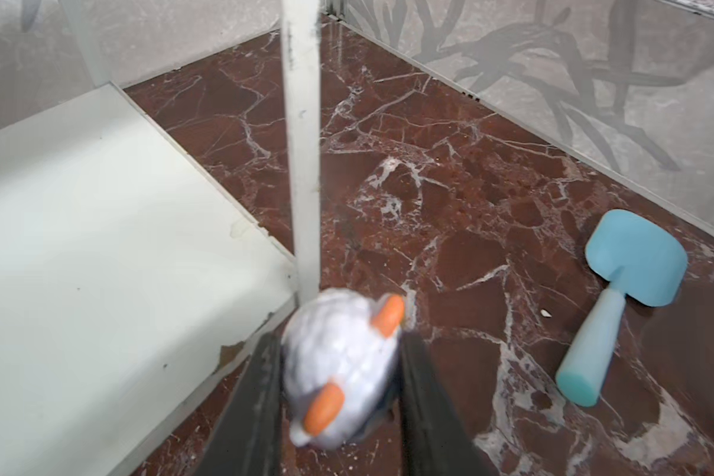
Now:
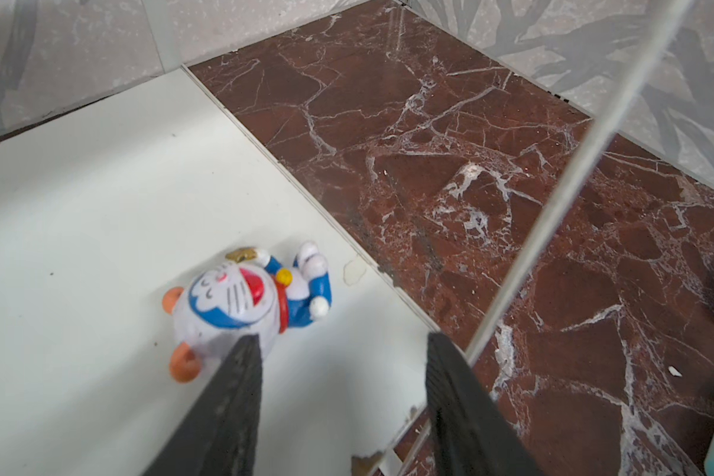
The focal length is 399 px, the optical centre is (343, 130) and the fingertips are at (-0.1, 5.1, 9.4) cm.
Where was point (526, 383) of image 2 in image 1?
[424, 333]
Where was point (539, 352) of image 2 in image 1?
[437, 308]
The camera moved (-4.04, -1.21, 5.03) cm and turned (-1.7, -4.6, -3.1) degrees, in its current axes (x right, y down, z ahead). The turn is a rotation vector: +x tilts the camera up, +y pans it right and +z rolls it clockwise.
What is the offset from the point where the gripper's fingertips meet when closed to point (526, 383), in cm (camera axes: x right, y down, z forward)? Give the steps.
Match in image 1: (424, 333)
Lens distortion: small
Corrected for the turn = (424, 333) rotated by (1.7, 4.6, 3.1) degrees = (446, 327)
Disparity in x = 446 − 526 = -80 px
Pixels from centre = 446 − 343 = 103 px
Depth = (focal length × move right − pixels from centre × move ahead) / disparity = (399 × (-4.04) − 103 × 5.03) / (-80) = (-1611.96 − 518.09) / (-80) = -2130.05 / (-80) = 26.6 cm
Right of the camera ≈ 12.2 cm
Down from the camera ≈ 15.8 cm
Offset = (right, down, depth) − fingertips = (12.2, 15.8, 26.6) − (-0.1, 5.1, 9.4) = (12.3, 10.7, 17.2) cm
Between the fingers? no
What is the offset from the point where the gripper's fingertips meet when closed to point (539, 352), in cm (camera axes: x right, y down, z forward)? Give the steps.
Match in image 1: (437, 308)
Lens distortion: small
Corrected for the turn = (437, 308) rotated by (1.7, 4.6, 3.1) degrees = (460, 303)
Disparity in x = 460 − 539 = -79 px
Pixels from centre = 460 − 343 = 117 px
Depth = (focal length × move right − pixels from centre × move ahead) / disparity = (399 × (-4.04) − 117 × 5.03) / (-79) = (-1611.96 − 588.51) / (-79) = -2200.47 / (-79) = 27.9 cm
Right of the camera ≈ 13.7 cm
Down from the camera ≈ 14.6 cm
Offset = (right, down, depth) − fingertips = (13.7, 14.6, 27.9) − (-0.1, 5.1, 9.4) = (13.8, 9.5, 18.5) cm
Between the fingers? no
